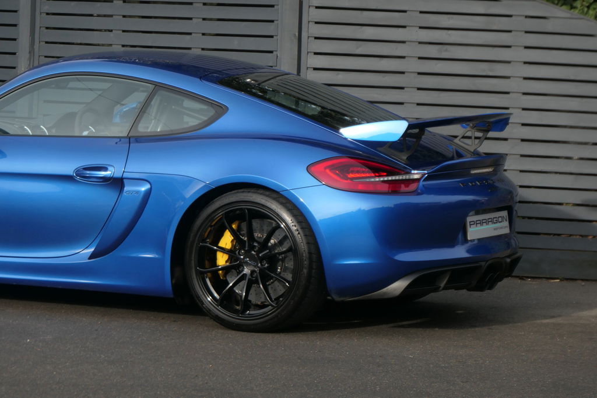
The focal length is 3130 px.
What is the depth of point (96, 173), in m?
14.876
